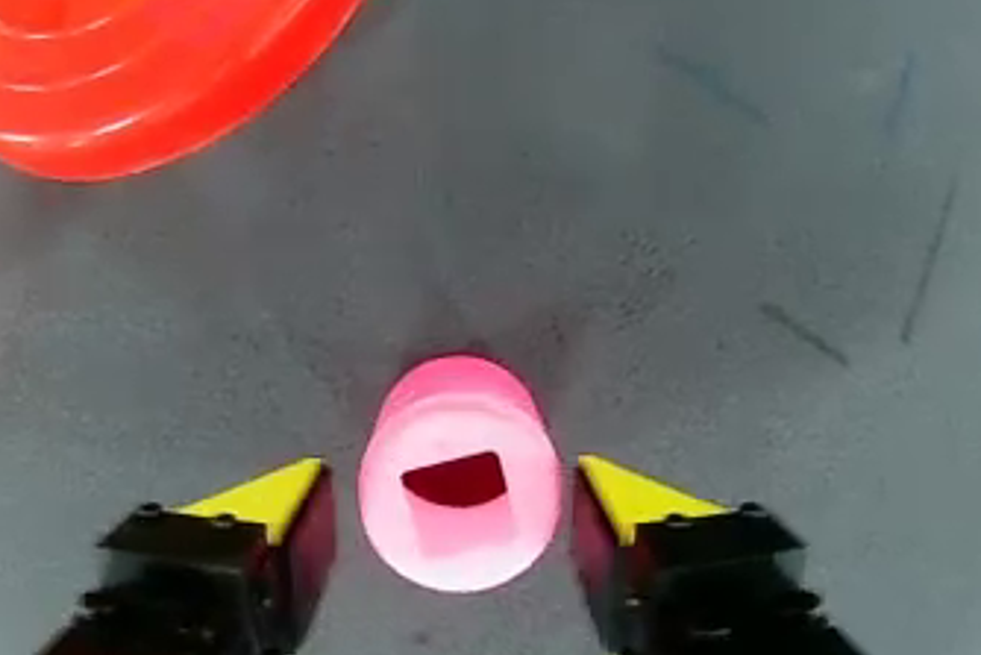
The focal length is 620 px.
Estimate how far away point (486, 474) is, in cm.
9.6
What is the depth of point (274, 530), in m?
0.082
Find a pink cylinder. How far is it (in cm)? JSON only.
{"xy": [459, 477], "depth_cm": 9.6}
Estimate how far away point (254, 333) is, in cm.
15.2
